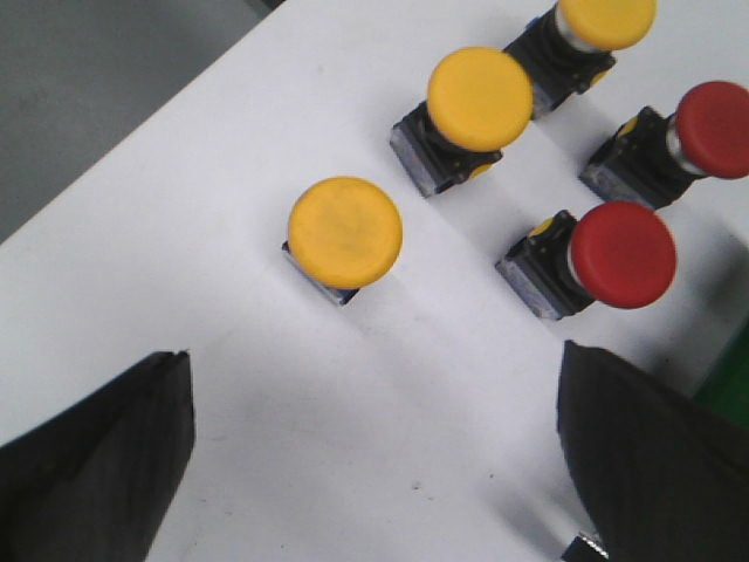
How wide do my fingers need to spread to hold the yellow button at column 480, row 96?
Just about 3.7 cm.

